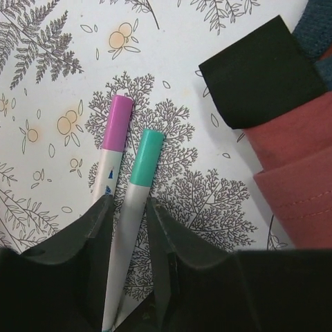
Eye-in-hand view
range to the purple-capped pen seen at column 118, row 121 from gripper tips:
2 in
